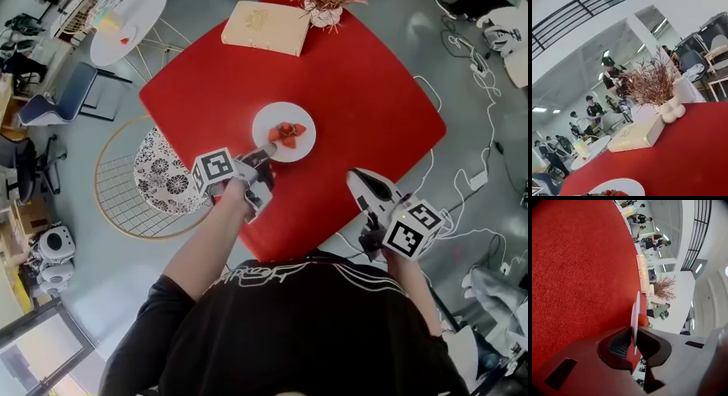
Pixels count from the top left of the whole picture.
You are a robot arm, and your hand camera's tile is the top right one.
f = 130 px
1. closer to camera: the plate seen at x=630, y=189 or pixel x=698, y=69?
The plate seen at x=630, y=189.
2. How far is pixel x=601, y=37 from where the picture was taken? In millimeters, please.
Approximately 3598 millimeters.
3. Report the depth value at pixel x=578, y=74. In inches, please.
Approximately 167.4 inches.
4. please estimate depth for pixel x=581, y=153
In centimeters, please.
Approximately 101.5 centimeters.
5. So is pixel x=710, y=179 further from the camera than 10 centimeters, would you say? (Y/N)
Y.
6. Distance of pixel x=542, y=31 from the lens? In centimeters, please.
Approximately 275.7 centimeters.
